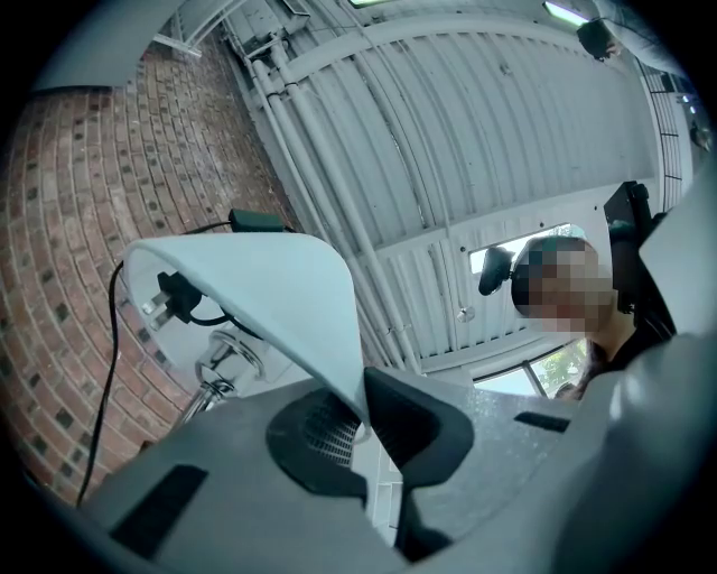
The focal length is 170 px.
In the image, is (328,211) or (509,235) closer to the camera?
(328,211)

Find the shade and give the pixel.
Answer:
(269, 293)

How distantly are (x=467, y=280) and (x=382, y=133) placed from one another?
1721 millimetres

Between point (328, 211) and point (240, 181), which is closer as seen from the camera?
point (240, 181)

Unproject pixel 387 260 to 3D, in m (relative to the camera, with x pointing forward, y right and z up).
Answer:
(1.744, 0.281, 0.242)

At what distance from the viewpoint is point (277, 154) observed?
41.84 inches

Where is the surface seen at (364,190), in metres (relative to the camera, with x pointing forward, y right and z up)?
(1.446, 0.041, 0.868)

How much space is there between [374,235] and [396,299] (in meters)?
0.784

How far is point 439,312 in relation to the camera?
6.446ft

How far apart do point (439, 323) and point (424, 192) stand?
61.85 inches

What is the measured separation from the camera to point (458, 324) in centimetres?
201.6

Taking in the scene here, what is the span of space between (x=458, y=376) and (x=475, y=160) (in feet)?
8.452

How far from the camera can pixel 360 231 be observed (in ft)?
4.078

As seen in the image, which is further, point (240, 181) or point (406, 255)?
point (406, 255)

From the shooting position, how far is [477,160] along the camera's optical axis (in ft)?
3.785

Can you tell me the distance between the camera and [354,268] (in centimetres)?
138.1

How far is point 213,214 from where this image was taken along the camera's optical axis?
585 mm

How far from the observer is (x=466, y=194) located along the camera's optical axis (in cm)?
132.2
